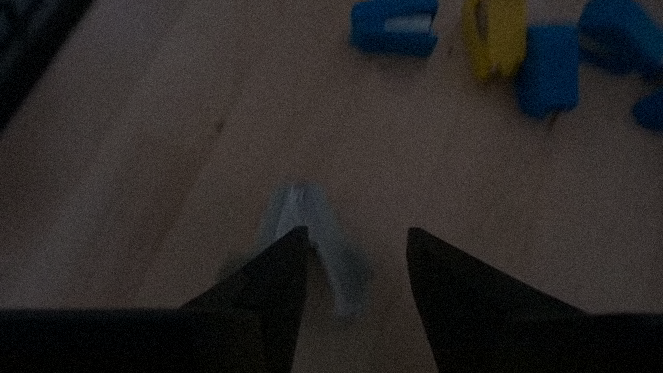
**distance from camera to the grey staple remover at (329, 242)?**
125 millimetres

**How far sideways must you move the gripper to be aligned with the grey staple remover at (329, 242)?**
Left: 11 millimetres

